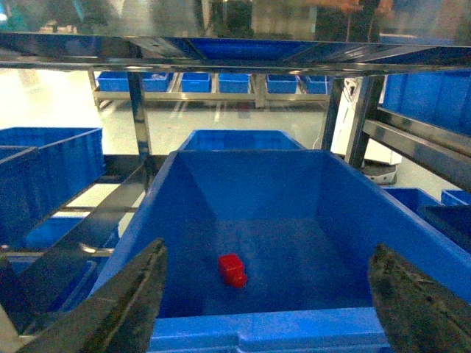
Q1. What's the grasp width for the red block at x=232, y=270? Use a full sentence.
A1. The true width of the red block at x=232, y=270 is 4 centimeters.

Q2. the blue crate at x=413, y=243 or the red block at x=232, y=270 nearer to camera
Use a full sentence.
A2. For the blue crate at x=413, y=243 versus the red block at x=232, y=270, closer to the camera is the blue crate.

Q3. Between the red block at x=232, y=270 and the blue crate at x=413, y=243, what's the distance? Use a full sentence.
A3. The real-world distance between the red block at x=232, y=270 and the blue crate at x=413, y=243 is approximately 26 centimeters.

